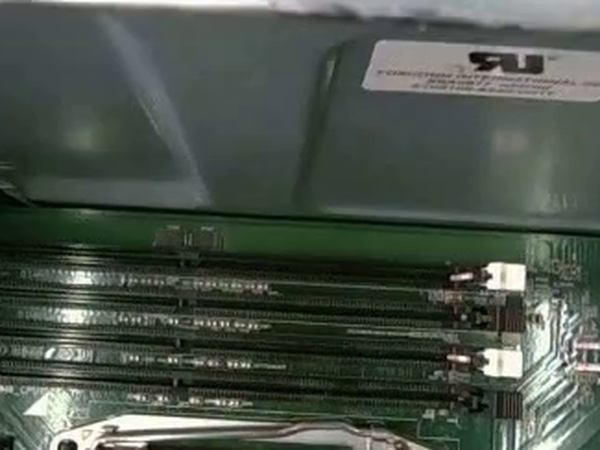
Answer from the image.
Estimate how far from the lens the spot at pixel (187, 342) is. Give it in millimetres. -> ~187 millimetres
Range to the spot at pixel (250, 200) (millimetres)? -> ~174 millimetres
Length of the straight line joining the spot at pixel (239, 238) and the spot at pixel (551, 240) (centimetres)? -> ~8.3 centimetres
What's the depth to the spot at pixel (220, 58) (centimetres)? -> ~8.6 centimetres
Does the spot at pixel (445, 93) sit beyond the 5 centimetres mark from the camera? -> Yep
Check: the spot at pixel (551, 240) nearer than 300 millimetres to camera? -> Yep
